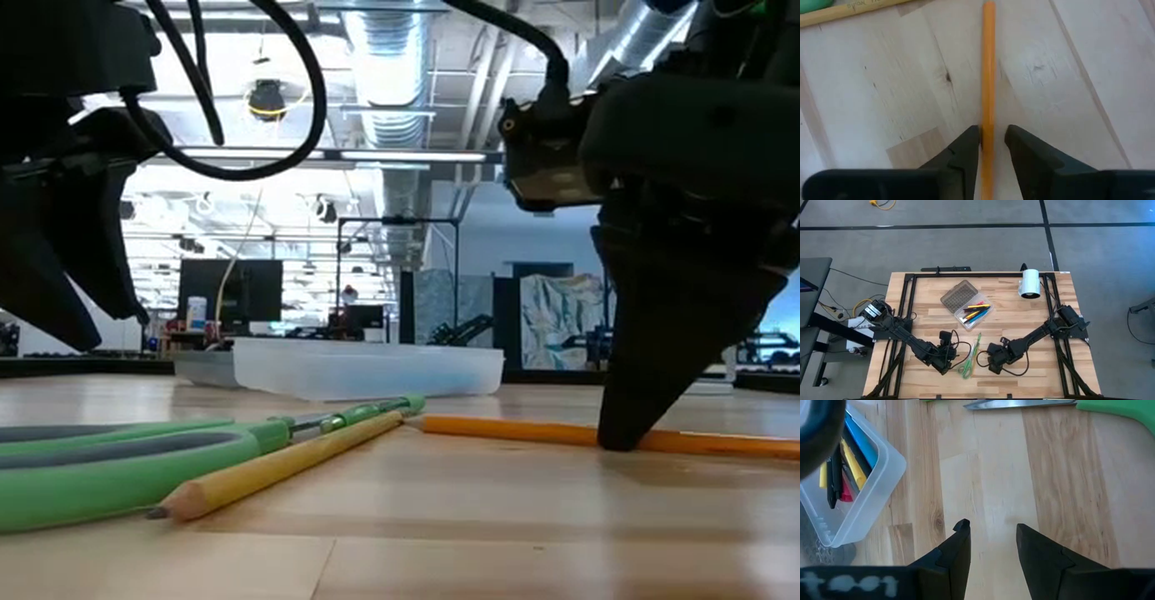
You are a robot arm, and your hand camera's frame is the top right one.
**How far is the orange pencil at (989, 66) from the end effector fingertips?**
About 4.1 cm straight-line.

